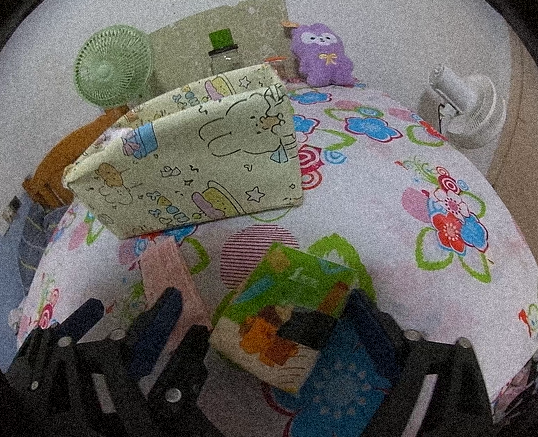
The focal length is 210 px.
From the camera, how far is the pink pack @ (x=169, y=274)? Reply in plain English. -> About 14.1 cm from the camera.
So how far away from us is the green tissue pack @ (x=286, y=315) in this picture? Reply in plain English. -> Its depth is about 9.3 cm.
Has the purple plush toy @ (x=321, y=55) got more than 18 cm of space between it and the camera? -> yes
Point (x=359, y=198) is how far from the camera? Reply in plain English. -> About 16.8 cm.
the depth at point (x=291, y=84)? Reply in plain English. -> The camera is 47.0 cm from point (x=291, y=84).
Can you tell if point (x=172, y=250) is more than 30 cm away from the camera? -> no
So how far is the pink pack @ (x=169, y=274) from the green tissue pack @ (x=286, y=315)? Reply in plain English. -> Roughly 9.5 cm.
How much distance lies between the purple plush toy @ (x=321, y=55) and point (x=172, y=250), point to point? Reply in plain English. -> Roughly 50.6 cm.
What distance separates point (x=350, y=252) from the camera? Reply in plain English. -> That's 13.7 cm.
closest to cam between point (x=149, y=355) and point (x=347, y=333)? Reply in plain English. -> It's point (x=149, y=355).
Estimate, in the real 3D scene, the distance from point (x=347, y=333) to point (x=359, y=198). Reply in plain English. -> 11.0 cm or so.
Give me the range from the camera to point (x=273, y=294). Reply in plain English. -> Its depth is about 10.2 cm.
